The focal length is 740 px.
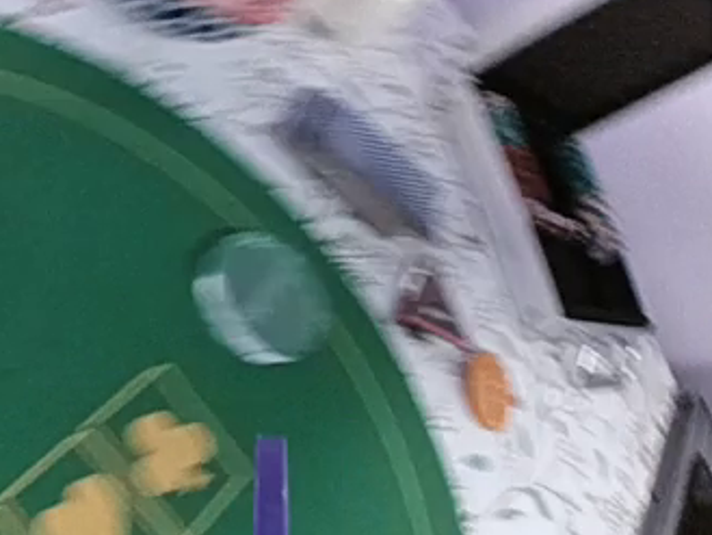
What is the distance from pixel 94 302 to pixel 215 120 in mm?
147

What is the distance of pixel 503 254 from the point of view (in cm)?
52.9

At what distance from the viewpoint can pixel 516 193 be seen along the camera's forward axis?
550mm

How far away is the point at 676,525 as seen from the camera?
0.564 meters

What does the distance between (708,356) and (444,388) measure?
49.1cm

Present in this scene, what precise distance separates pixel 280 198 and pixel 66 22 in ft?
0.482

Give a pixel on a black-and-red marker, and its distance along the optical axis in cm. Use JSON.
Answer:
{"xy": [427, 310], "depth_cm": 44.5}

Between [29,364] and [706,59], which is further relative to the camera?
[706,59]

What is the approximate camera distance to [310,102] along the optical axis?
0.428 meters

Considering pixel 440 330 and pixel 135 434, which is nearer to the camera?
pixel 135 434

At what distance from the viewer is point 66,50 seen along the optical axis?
33.2 centimetres

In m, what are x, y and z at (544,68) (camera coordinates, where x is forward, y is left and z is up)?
(0.623, -0.168, 0.175)

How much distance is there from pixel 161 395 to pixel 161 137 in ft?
0.448

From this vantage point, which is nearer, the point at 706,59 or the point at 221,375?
the point at 221,375

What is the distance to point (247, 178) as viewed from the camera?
0.383 m

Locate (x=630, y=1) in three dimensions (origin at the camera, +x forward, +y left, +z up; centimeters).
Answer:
(54.4, -22.4, 21.3)

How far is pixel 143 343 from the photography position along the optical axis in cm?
28.5

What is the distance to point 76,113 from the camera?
0.317 meters
